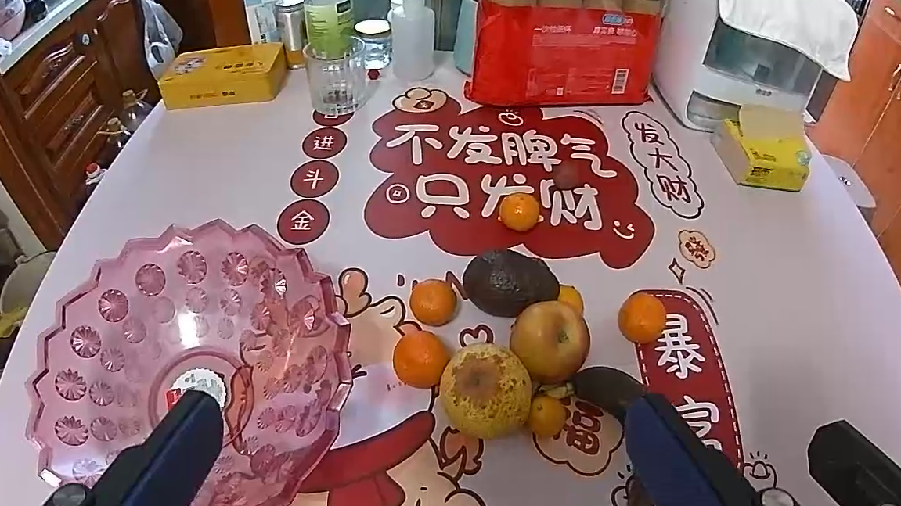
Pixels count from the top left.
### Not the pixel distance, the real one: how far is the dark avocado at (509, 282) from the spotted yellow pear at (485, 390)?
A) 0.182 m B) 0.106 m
B

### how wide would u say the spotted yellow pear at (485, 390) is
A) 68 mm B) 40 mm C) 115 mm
A

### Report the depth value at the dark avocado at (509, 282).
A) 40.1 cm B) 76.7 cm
A

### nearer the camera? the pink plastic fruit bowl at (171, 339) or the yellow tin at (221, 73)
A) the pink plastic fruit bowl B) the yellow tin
A

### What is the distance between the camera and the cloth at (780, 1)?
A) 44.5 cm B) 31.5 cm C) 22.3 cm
A

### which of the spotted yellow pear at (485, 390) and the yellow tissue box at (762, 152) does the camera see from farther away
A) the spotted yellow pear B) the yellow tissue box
B

